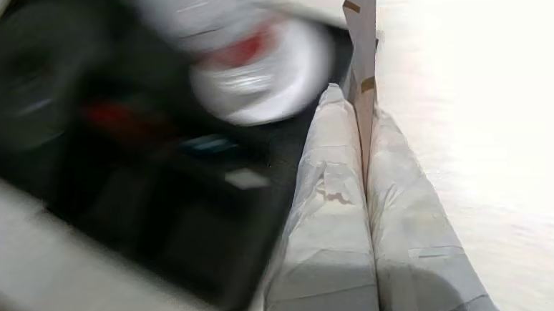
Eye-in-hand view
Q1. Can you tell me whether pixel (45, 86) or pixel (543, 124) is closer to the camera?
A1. pixel (543, 124)

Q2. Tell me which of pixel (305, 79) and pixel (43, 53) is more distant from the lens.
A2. pixel (43, 53)

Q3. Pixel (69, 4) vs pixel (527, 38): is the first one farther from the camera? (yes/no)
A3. yes

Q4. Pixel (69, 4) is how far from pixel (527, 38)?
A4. around 39.8 cm

